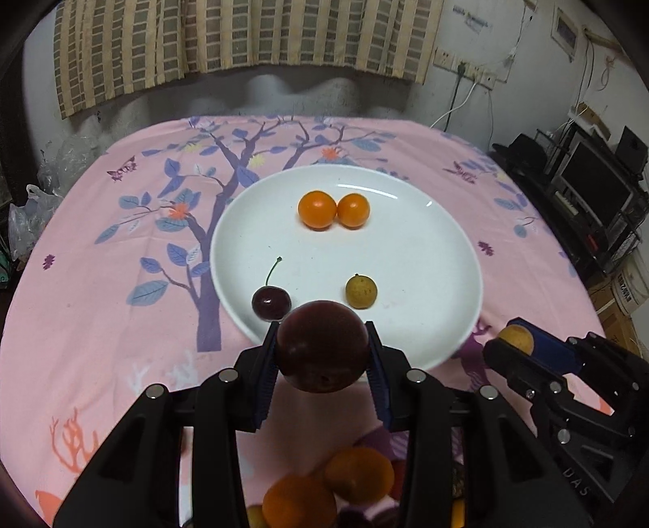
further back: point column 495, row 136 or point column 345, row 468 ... point column 495, row 136
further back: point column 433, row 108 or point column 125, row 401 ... point column 433, row 108
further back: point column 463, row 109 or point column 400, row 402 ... point column 463, row 109
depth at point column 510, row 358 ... 94 mm
